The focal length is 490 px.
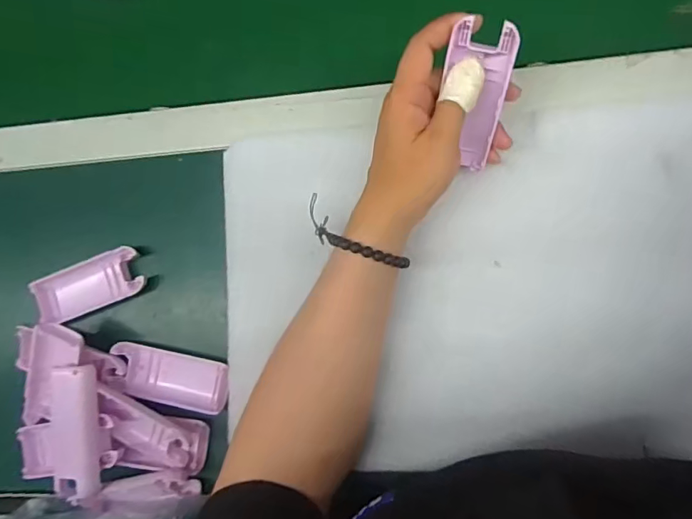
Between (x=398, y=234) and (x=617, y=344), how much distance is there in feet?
0.616

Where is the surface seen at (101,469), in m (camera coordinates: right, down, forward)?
(-0.197, 0.170, 0.411)

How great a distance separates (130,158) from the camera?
17.95 inches

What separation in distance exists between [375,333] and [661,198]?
231 millimetres

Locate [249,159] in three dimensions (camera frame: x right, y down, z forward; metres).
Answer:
(-0.080, -0.084, 0.418)

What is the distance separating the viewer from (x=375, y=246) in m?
0.342

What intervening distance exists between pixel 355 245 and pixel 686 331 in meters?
0.247

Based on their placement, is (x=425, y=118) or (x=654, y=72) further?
(x=654, y=72)

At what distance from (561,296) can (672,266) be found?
79 millimetres

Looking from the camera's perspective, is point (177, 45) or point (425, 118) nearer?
point (425, 118)

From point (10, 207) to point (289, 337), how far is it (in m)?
0.318

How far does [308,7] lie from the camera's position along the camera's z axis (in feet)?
1.863

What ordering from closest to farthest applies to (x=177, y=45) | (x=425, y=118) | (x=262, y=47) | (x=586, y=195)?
(x=425, y=118)
(x=586, y=195)
(x=177, y=45)
(x=262, y=47)

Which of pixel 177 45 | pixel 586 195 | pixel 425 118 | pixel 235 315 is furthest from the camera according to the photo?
pixel 177 45

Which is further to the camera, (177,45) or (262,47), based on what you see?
(262,47)

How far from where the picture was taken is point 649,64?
371mm

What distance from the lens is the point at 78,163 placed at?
47.0cm

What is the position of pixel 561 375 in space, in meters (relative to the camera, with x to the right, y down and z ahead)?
(0.166, 0.089, 0.374)

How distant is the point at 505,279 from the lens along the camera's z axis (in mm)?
384

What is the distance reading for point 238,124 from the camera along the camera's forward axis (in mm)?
437

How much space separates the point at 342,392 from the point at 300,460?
0.053 meters

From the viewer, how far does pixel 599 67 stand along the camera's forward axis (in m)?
0.382

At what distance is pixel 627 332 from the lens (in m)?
0.361
